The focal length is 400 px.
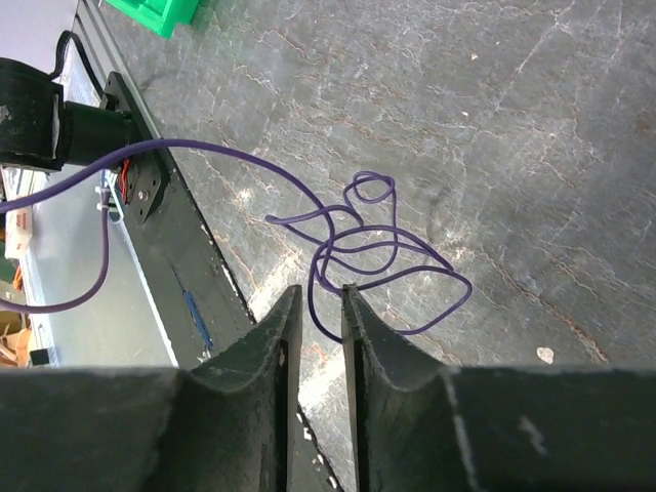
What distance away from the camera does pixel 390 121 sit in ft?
0.71

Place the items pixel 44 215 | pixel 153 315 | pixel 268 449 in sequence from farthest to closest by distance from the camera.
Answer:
pixel 44 215
pixel 153 315
pixel 268 449

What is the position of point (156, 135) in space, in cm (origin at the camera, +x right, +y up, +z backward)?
(-17.4, 11.3, -40.8)

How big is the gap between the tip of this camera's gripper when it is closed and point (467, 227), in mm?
83

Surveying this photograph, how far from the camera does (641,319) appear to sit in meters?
0.14

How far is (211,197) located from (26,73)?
0.19m

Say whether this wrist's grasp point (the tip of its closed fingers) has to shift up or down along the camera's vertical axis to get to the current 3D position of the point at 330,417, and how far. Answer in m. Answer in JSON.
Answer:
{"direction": "down", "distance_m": 0.087}

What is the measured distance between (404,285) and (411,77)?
10.8cm

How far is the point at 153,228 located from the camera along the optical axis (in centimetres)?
40.4

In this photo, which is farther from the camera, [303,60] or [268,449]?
[303,60]

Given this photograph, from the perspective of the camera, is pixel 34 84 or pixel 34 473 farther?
pixel 34 84

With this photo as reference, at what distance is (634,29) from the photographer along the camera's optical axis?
0.14m

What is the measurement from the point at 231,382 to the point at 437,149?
0.17 metres

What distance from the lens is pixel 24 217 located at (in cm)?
73.3

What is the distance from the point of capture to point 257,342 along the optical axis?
0.305ft

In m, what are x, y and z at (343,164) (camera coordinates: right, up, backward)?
(0.011, 0.049, -0.238)

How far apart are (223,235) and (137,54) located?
10.49 inches

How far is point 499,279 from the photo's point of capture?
17.7 cm

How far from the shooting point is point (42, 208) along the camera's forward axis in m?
0.72

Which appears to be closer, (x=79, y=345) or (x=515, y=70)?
(x=515, y=70)

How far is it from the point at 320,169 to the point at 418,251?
0.09 meters

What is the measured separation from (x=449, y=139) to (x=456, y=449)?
0.600ft

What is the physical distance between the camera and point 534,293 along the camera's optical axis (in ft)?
0.55

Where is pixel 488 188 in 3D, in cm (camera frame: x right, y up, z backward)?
(7.3, 2.6, -18.0)

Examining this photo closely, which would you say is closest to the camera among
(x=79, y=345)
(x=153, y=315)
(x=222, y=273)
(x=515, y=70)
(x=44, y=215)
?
(x=515, y=70)

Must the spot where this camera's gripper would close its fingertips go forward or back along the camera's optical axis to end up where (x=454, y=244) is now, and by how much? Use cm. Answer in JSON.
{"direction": "forward", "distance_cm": 4.2}

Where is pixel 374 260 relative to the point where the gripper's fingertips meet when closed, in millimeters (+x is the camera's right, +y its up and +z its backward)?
(29, 10, -74)
